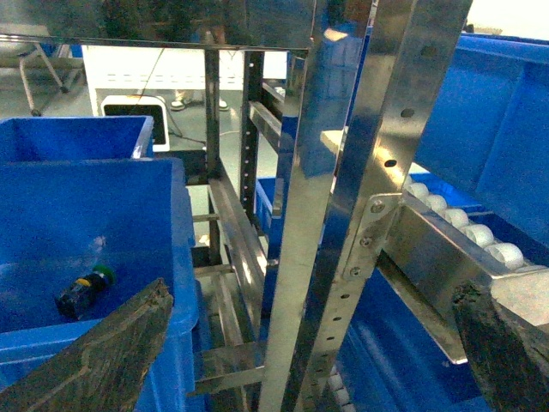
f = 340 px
In the real scene, the green button at 84,293 and the steel shelf post at 343,215 are separated by 38 centimetres, point to point.
The real-world width of the green button at 84,293 is close to 4 centimetres.
Between the green button at 84,293 and the steel shelf post at 343,215, the one that lies farther from the camera is the green button.
